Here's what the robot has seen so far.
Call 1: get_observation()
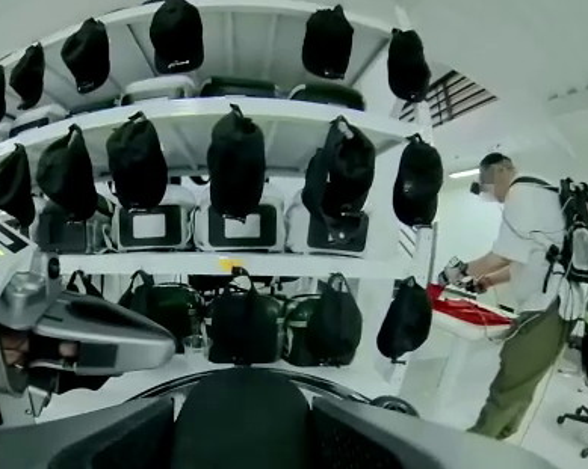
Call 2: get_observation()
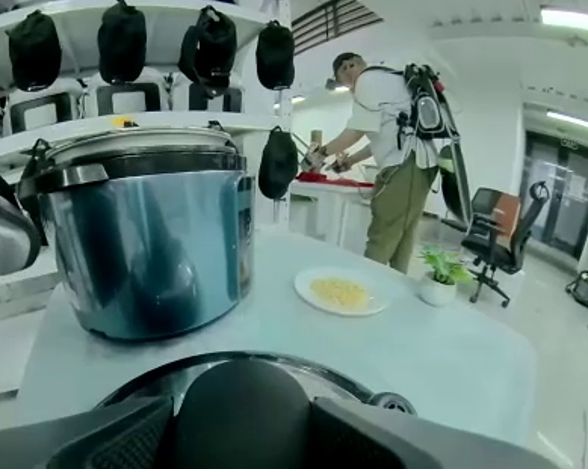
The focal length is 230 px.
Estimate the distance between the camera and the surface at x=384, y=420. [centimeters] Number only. 6.8
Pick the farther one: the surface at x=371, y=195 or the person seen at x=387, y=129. surface at x=371, y=195
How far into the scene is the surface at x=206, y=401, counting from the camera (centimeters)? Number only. 8.2
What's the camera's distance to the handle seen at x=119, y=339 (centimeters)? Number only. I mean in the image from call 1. 11.0
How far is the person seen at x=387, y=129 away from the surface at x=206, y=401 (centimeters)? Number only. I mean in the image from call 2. 135.1
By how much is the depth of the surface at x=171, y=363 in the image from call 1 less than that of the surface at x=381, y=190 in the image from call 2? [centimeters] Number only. 66.2
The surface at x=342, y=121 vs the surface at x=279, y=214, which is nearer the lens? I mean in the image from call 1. surface at x=342, y=121
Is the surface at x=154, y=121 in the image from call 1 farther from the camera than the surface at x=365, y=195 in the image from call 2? nope
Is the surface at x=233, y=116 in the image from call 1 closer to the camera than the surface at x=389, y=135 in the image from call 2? yep
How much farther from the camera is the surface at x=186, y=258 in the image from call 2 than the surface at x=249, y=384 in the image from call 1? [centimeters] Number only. 8.9
